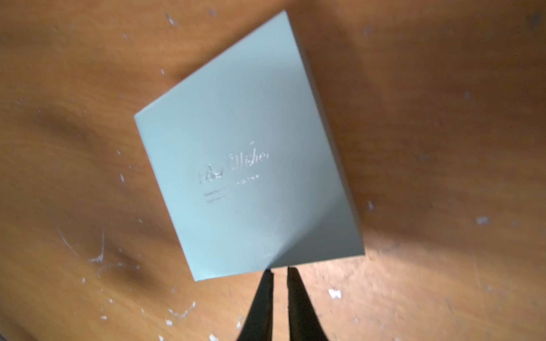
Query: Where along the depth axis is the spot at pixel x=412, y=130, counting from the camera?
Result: 9.3 centimetres.
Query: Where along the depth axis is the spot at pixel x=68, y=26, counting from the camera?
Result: 16.6 centimetres.
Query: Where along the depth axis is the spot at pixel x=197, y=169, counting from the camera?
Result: 10.0 centimetres.
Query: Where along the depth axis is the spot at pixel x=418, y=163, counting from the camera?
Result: 9.4 centimetres.
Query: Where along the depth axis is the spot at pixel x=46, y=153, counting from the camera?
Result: 20.6 centimetres.
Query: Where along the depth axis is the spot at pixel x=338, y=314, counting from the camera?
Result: 11.9 centimetres.
